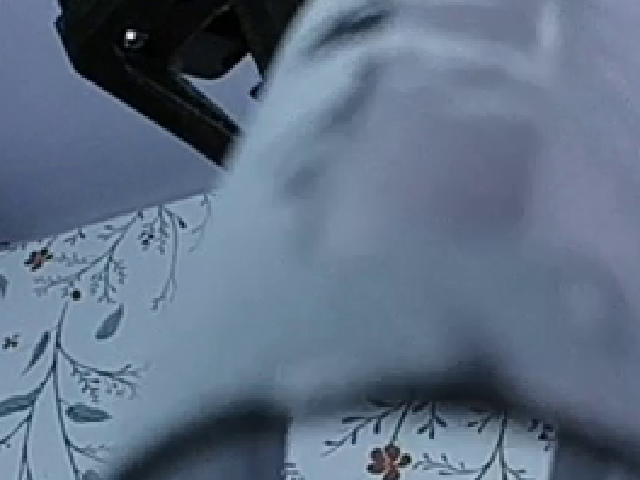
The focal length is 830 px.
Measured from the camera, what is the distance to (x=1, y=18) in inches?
18.74

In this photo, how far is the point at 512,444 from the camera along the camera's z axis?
13.09 inches

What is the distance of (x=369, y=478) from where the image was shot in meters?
0.33

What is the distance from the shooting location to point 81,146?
0.54 meters

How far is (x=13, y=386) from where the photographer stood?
1.268 feet

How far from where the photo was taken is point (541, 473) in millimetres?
320

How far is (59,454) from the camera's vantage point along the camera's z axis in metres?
0.35

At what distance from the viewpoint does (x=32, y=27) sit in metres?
0.49

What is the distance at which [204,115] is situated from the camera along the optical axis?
21.0 cm
